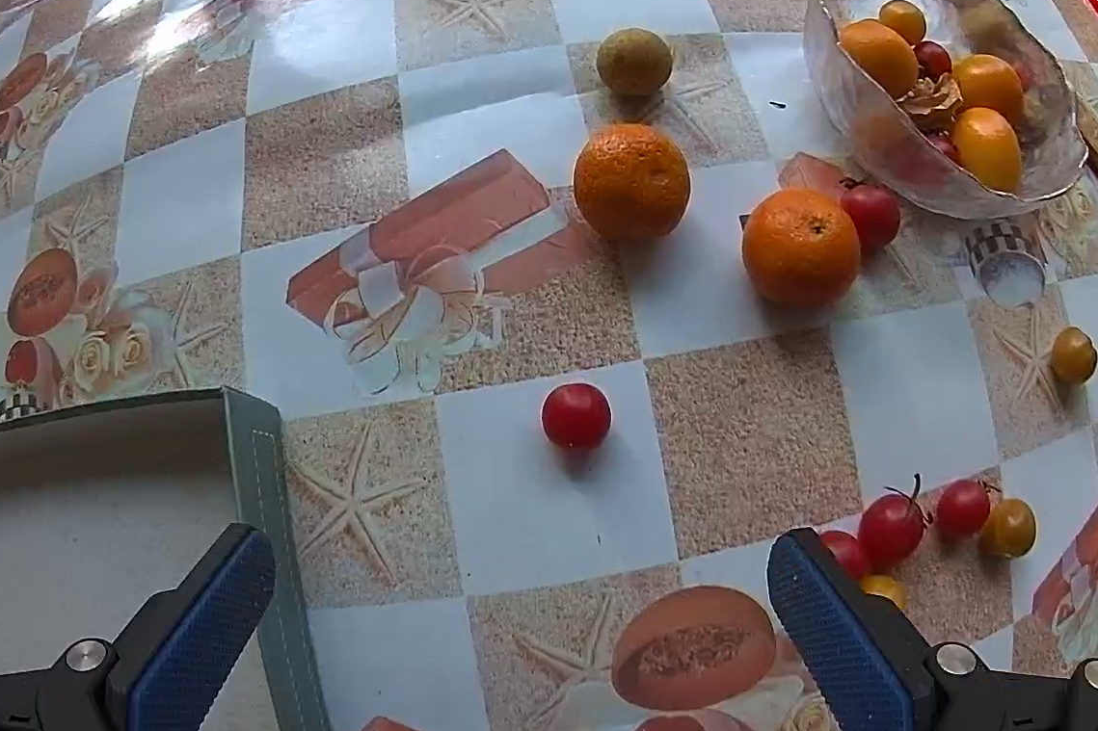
Should the camera swing left or right to carry the grey tray at pixel (261,471) away from the centre of the view?
right

If you were moving the grey tray at pixel (261,471) instead, would you move it left or right, as the camera sees it, to put it dead centre?
right

